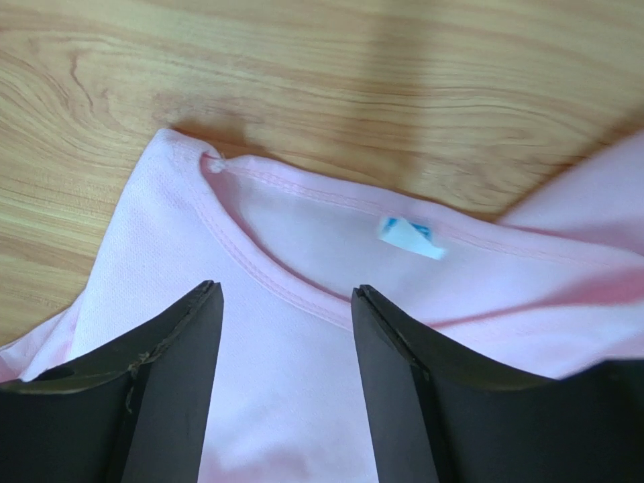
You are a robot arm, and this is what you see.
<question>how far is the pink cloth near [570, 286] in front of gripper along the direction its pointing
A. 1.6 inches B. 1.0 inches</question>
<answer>B. 1.0 inches</answer>
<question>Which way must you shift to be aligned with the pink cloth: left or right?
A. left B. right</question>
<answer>B. right</answer>
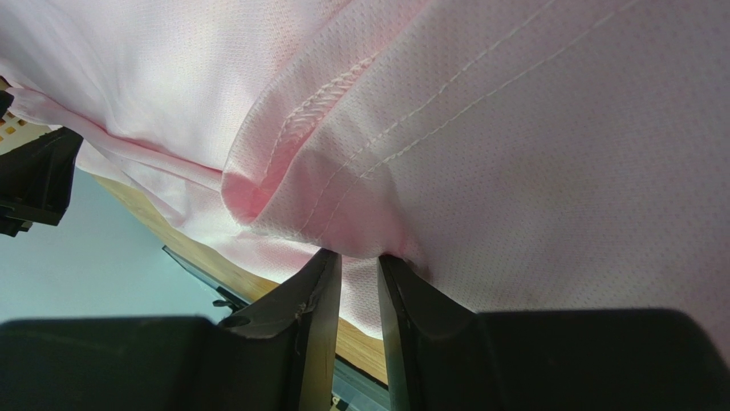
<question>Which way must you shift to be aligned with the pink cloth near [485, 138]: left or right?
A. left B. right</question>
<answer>B. right</answer>
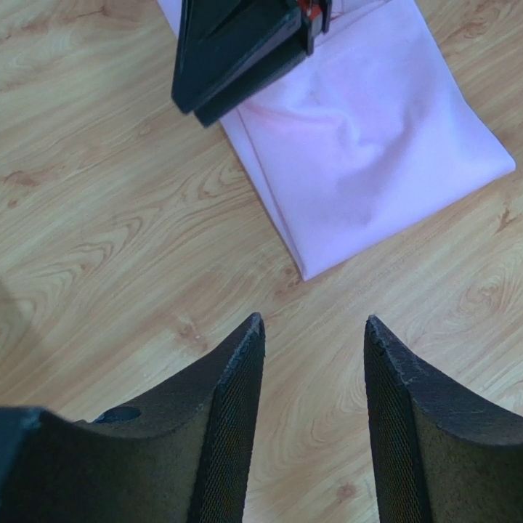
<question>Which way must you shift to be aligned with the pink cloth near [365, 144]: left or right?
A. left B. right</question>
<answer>B. right</answer>
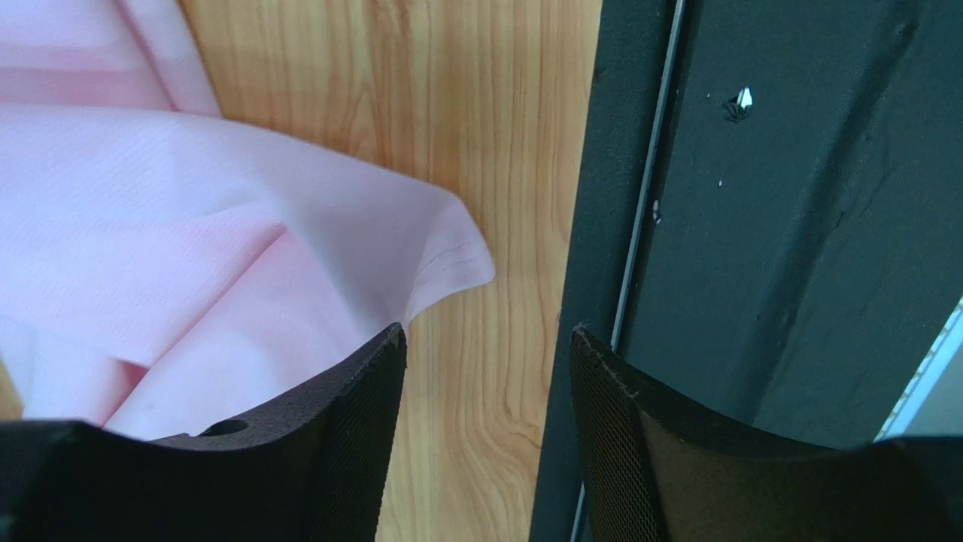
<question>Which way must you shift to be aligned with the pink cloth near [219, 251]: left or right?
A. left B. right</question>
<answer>A. left</answer>
